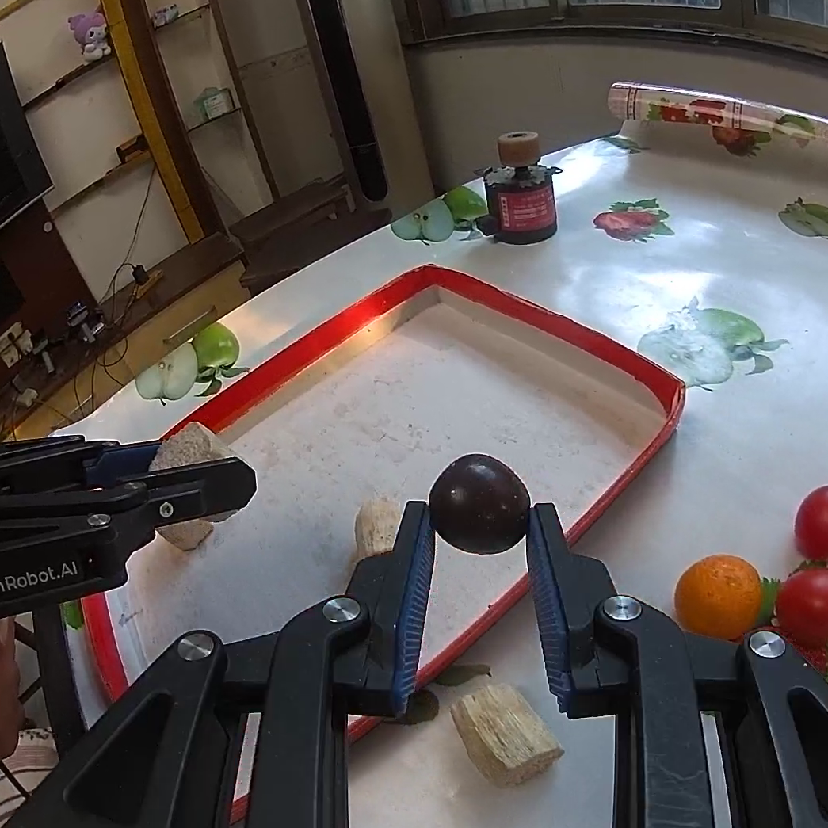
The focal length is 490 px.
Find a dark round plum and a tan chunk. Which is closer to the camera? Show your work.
Dark round plum: pixel (480, 504), depth: about 11.2 cm
Tan chunk: pixel (377, 528), depth: about 19.6 cm
Depths: 11.2 < 19.6
Closer: dark round plum
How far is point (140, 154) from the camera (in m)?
1.430
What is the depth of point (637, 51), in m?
1.115
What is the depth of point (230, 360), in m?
0.339
